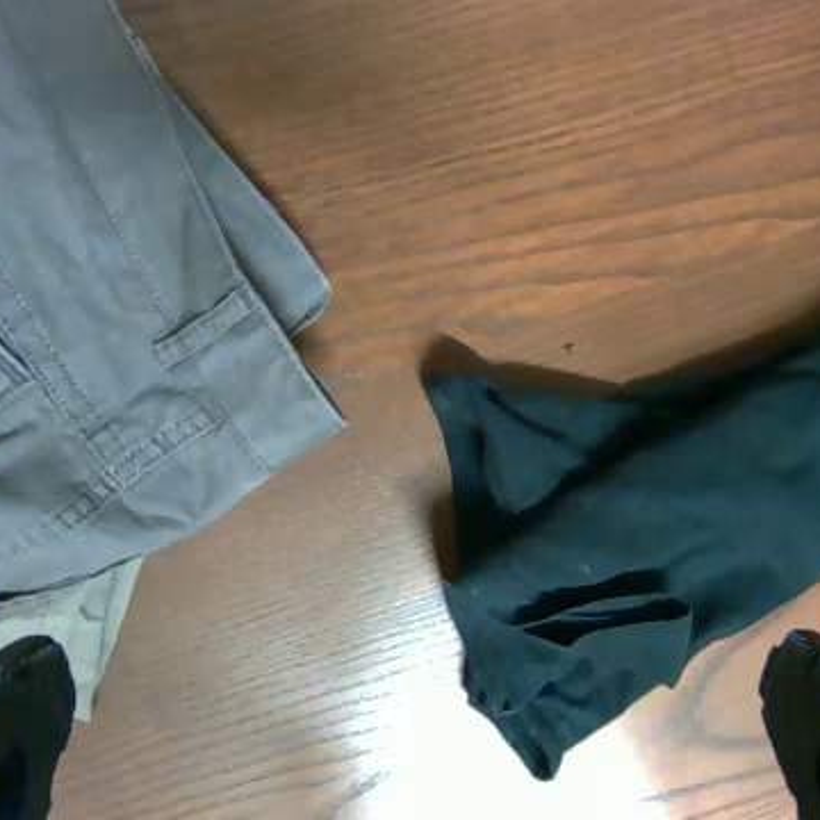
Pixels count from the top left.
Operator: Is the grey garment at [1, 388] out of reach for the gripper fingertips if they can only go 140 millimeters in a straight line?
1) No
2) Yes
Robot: 2
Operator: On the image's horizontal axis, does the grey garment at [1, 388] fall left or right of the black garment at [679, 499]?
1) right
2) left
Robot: 2
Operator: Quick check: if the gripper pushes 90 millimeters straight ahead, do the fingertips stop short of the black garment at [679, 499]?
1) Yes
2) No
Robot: 1
